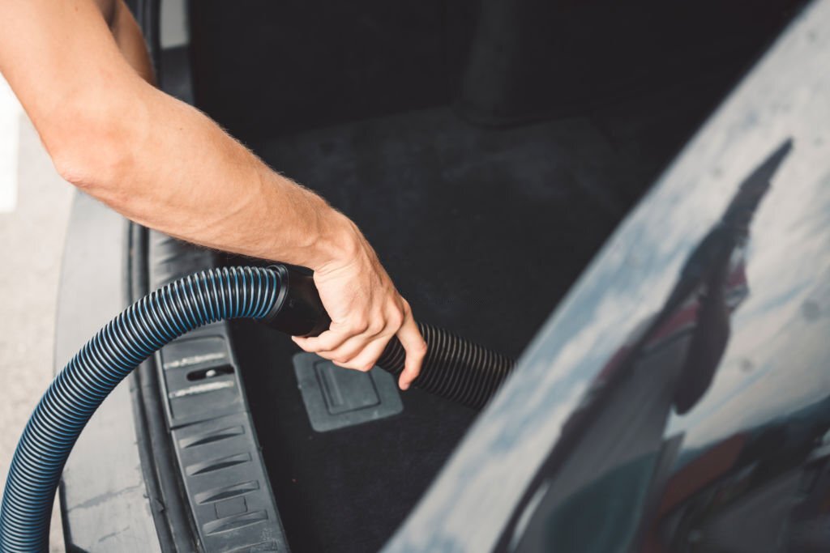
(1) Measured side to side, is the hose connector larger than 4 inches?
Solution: no
